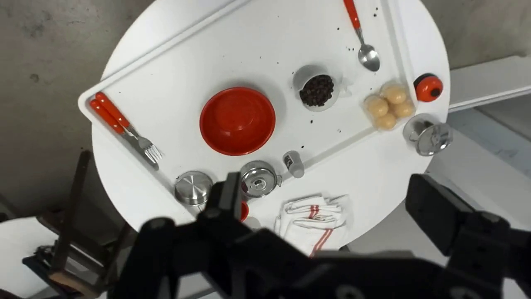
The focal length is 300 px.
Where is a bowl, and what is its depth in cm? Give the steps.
Position in the image: (237, 121)
Endpoints: (199, 121), (275, 121)
Apparent span = 275 - 199 = 76 px
Physical span ~ 16.5 cm
Distance = focal length * physical span / apparent span = 300 * 16.5 / 76 = 65.1 cm
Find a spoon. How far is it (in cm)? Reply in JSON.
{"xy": [367, 55], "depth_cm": 68.1}
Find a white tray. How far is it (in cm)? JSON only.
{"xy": [244, 48], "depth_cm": 62.5}
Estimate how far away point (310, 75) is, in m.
0.683
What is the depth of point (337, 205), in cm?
92.3
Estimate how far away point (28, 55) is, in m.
1.247
